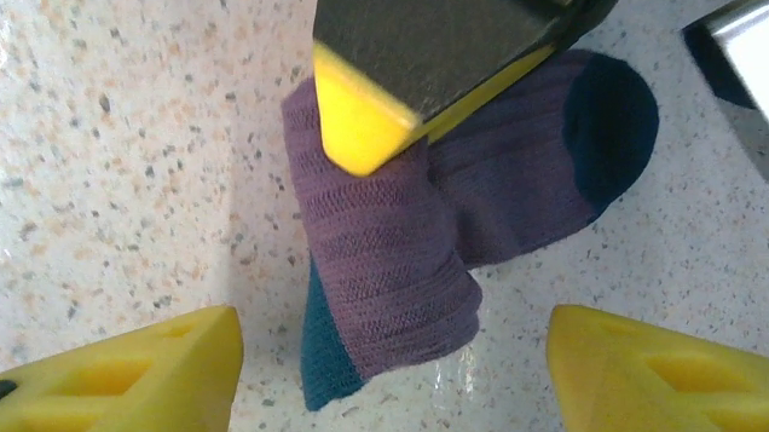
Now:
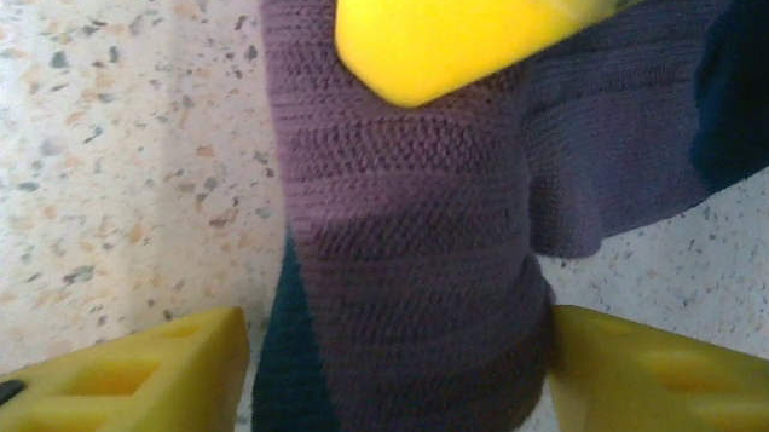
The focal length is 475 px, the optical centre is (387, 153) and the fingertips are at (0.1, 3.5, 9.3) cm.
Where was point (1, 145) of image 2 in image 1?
[118, 223]
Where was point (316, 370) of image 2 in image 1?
[330, 322]
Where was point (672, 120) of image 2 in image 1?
[554, 164]
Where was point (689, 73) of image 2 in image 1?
[557, 133]
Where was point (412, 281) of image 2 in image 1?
[373, 264]
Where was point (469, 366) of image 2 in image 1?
[409, 307]
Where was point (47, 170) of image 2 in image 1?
[144, 236]
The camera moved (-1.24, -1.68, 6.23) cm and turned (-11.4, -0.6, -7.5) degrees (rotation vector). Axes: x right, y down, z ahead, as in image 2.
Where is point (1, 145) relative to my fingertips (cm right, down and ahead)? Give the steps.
Match in image 1: (118, 223)
Lens distortion: small
Without the rotation = (118, 223) rotated by (11.4, 0.6, 7.5) degrees = (124, 93)
Disparity in x = 124 − 1 = 123 px
Pixels from centre = 124 − 387 = -263 px
Depth = (focal length × move right − pixels from centre × move ahead) / disparity = (475 × (-1.24) − (-263) × 6.23) / 123 = (-589 − (-1638.49)) / 123 = 1049.49 / 123 = 8.5 cm
Right of the camera = (x − centre x) × depth / focal length = (1 − 387) × 8.5 / 475 = -6.9 cm
Down from the camera = (y − centre y) × depth / focal length = (145 − 153) × 8.5 / 475 = -0.1 cm
Offset = (right, down, depth) − fingertips = (-6.9, -0.1, 8.5) − (0.1, 3.5, 9.3) = (-7.0, -3.6, -0.8) cm
If I closed now, would that point be between the fingertips? no
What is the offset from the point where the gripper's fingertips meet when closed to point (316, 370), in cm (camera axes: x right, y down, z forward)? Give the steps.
Match in image 1: (330, 322)
Lens distortion: small
Without the rotation = (330, 322) rotated by (11.4, 0.6, 7.5) degrees = (323, 213)
Disparity in y = 213 − 370 = -157 px
Pixels from centre = 213 − 153 = 60 px
Depth = (focal length × move down − pixels from centre × move ahead) / disparity = (475 × (-1.68) − 60 × 6.23) / (-157) = (-798 − 373.8) / (-157) = -1171.8 / (-157) = 7.5 cm
Right of the camera = (x − centre x) × depth / focal length = (316 − 387) × 7.5 / 475 = -1.1 cm
Down from the camera = (y − centre y) × depth / focal length = (370 − 153) × 7.5 / 475 = 3.4 cm
Offset = (right, down, depth) − fingertips = (-1.1, 3.4, 7.5) − (0.1, 3.5, 9.3) = (-1.2, -0.1, -1.8) cm
If I closed now, would that point be between the fingertips? yes
